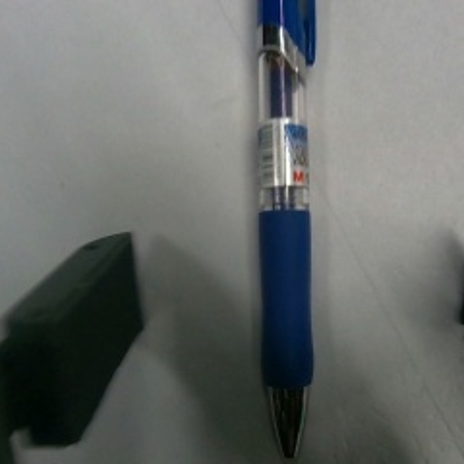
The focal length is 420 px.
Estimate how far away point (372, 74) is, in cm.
10.5
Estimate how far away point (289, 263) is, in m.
0.093
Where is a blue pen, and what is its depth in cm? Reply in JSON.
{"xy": [287, 22], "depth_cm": 9.7}
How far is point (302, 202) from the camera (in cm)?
9.7
